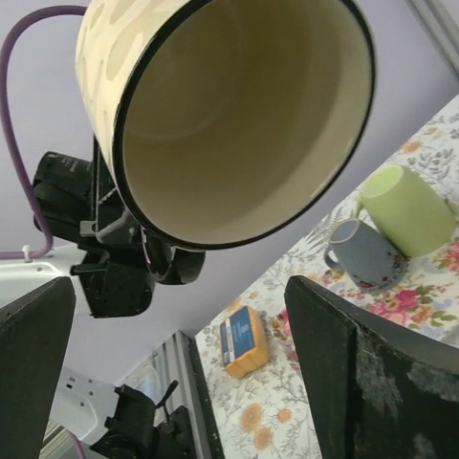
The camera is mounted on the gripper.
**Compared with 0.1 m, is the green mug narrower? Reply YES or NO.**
YES

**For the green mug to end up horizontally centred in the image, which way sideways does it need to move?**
left

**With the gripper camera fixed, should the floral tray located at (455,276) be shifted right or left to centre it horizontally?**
left

